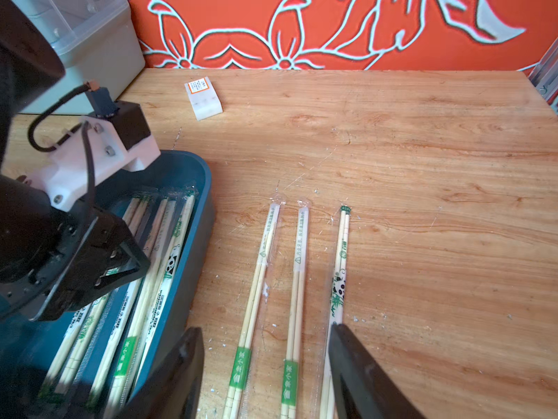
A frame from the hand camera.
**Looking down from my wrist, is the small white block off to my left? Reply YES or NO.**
YES

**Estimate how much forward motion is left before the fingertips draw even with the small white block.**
Close to 39.7 cm.

